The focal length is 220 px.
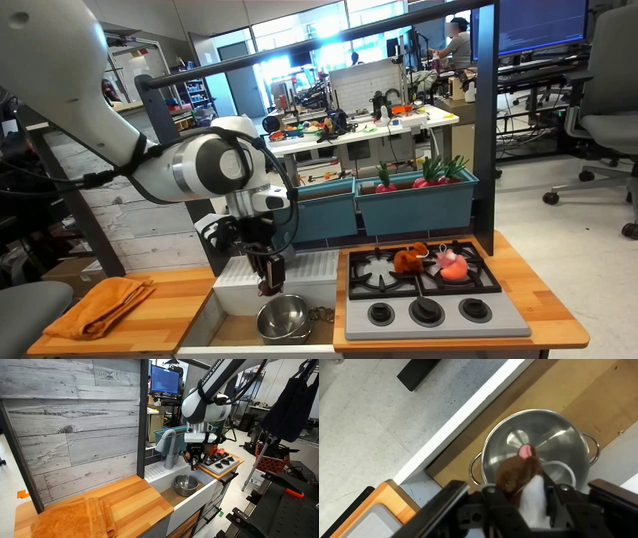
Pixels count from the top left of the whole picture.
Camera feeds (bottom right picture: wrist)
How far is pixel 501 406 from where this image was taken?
0.974 feet

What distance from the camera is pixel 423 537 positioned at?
88 millimetres

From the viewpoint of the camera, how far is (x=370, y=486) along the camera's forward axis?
1.126 ft

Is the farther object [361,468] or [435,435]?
[361,468]

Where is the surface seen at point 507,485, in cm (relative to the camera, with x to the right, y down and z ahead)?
(1.8, 2.3, 13.5)

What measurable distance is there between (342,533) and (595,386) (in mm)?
350

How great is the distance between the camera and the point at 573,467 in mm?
253

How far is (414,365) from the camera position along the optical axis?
2.633 ft

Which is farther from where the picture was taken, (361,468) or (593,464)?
(361,468)

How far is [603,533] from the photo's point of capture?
0.080 meters

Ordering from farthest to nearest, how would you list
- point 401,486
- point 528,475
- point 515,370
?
1. point 401,486
2. point 515,370
3. point 528,475

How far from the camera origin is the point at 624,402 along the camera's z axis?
0.917 feet

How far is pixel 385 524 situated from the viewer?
241 mm

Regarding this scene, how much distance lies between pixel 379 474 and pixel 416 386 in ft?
1.247

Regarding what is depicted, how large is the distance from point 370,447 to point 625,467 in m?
0.890

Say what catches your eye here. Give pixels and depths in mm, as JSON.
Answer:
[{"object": "brown plush toy", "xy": [515, 473], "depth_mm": 146}]

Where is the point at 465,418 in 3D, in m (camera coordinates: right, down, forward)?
(-0.013, -0.032, 0.236)

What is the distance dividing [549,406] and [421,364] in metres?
0.634
